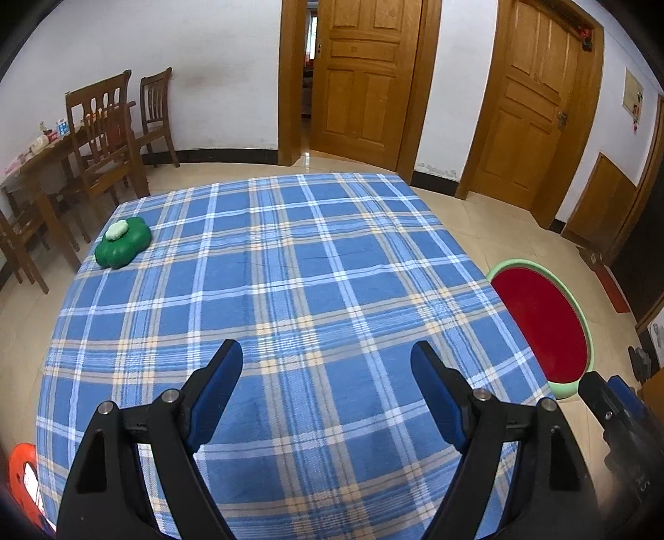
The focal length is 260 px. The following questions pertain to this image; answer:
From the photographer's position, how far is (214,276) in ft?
0.848

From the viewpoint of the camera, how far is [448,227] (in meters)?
1.369

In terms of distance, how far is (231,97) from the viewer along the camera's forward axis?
4.686 ft

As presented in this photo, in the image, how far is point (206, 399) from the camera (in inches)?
2.77

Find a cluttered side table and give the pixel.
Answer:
(37,154)

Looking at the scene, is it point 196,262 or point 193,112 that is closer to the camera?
point 196,262

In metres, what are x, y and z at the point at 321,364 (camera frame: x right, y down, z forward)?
(-0.006, 0.073, 0.200)

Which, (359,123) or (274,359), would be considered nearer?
(274,359)

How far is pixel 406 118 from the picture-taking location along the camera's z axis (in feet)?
4.852

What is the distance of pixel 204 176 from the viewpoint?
1.663 meters

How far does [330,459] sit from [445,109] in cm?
177.1

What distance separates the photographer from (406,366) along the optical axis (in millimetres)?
201

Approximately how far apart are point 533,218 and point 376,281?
2.298 metres

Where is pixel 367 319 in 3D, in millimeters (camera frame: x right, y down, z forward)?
(35, 41, 234)

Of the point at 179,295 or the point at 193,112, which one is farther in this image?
the point at 193,112

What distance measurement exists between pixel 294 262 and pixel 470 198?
1892 millimetres

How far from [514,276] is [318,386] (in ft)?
1.274

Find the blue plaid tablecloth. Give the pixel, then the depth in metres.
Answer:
[291, 291], 0.252 metres

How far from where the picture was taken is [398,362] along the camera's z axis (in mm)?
203
